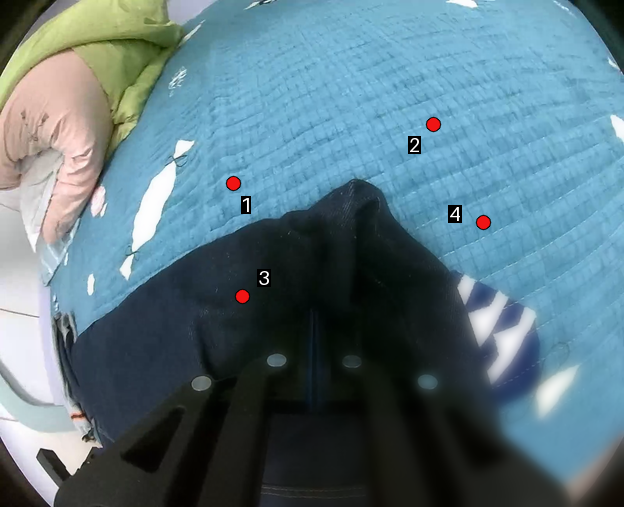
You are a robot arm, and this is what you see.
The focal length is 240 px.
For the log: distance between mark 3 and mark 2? 13.3 centimeters
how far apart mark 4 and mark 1 13.9 centimeters
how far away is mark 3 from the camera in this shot 12.2 centimeters
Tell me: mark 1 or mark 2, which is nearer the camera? mark 2
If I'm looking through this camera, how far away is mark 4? 8.1 centimeters
